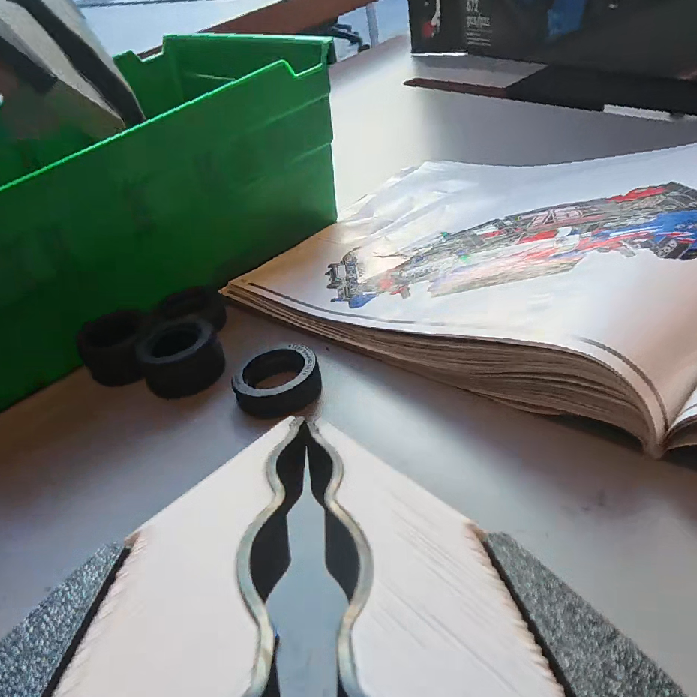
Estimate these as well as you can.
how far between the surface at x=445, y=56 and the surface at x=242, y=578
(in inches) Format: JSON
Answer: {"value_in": 28.3}
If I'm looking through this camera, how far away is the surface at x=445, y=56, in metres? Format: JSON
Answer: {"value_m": 0.718}
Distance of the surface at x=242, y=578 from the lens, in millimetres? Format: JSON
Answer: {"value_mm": 82}
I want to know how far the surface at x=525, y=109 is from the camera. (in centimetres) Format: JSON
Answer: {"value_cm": 55.0}
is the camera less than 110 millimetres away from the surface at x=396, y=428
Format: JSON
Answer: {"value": false}
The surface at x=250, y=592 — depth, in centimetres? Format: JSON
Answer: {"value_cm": 7.9}
